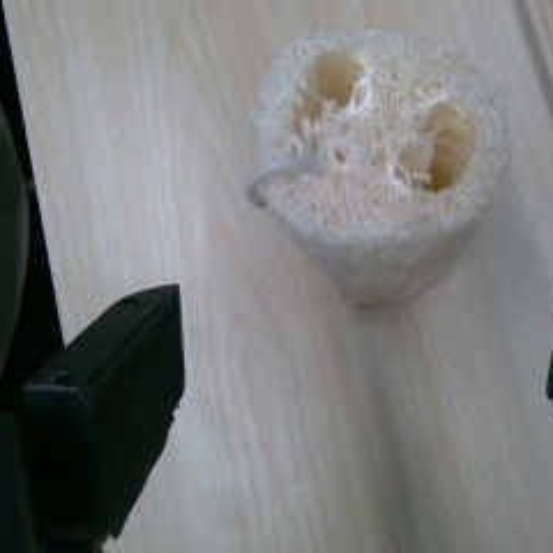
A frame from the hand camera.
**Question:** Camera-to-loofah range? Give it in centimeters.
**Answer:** 11.0

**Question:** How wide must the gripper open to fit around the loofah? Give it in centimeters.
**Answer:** 5.9

